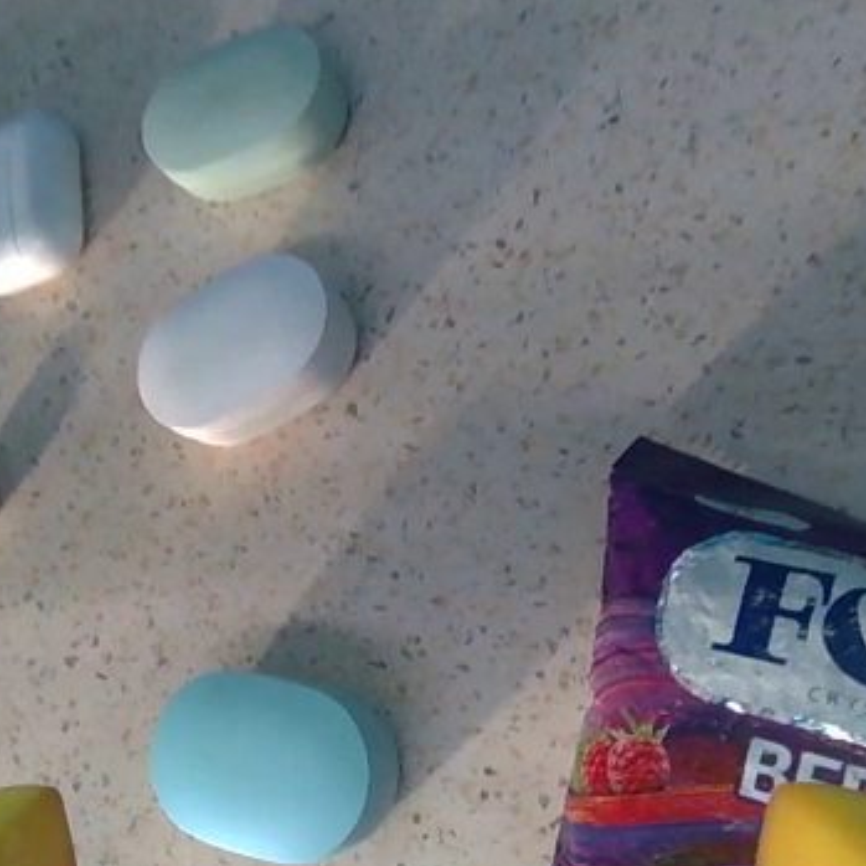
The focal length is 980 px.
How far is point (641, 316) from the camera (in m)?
0.238
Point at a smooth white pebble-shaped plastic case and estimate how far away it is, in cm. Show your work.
Location: (251, 348)
Edge pixels: (152, 416), (336, 294)
Span in the image = √((336 − 152)² + (416 − 294)²) = 221 px
True span ≈ 5.9 cm
Distance from the camera = focal length × true span / span in the image = 980 × 5.9 / 221 = 26.2 cm
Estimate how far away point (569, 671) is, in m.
0.225
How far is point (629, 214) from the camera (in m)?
0.246
